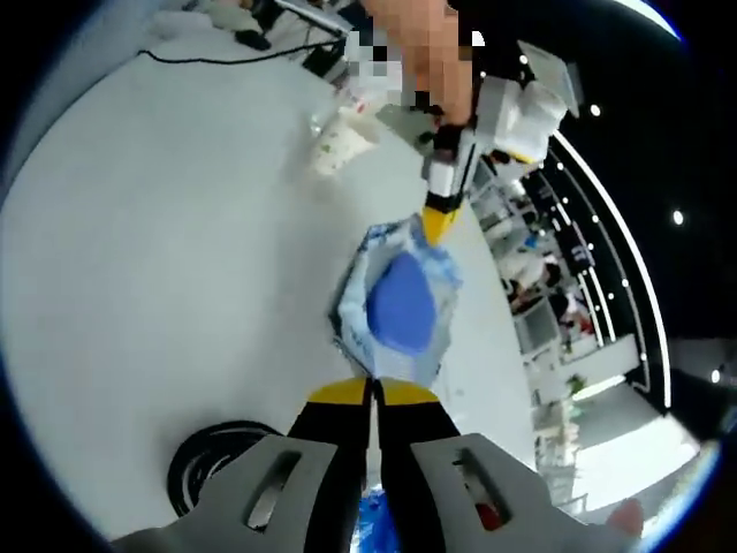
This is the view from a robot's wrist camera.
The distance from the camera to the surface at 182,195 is 15 cm.
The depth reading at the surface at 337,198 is 31 cm.
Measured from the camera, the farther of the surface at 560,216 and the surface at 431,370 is the surface at 560,216.
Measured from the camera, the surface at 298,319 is 20 cm away.
